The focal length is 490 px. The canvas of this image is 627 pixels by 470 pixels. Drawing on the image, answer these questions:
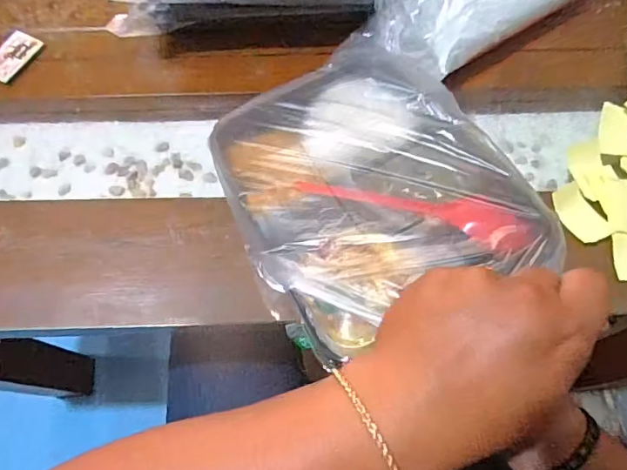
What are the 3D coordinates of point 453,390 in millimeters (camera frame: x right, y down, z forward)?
(59, 65, 204)

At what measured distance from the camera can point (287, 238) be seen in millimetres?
313

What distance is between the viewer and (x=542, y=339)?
0.205 metres

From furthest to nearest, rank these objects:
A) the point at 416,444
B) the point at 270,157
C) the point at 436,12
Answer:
the point at 436,12 > the point at 270,157 > the point at 416,444

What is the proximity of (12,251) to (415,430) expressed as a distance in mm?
370

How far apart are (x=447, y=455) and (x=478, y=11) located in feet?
1.223

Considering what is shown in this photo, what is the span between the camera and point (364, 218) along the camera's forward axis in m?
0.310

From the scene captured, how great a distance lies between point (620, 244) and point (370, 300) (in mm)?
240

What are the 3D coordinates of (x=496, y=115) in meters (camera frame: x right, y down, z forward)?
(0.168, -0.110, 0.445)

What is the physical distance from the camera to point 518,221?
0.969 ft

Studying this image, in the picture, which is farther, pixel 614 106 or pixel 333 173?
pixel 614 106

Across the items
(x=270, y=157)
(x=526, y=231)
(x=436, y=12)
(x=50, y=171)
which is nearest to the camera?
(x=526, y=231)

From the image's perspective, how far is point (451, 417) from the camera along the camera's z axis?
0.203 m

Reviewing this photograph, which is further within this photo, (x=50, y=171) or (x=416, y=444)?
(x=50, y=171)

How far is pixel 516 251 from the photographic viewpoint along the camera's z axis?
284mm

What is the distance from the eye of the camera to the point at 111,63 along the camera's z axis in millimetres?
466

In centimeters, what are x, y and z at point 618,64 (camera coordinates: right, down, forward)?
(28.8, -16.0, 45.5)

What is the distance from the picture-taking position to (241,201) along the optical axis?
34.6 cm

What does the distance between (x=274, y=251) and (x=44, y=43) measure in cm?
34.4

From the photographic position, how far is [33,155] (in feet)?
1.547

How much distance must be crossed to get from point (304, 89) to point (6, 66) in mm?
286

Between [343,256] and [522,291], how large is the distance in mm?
111
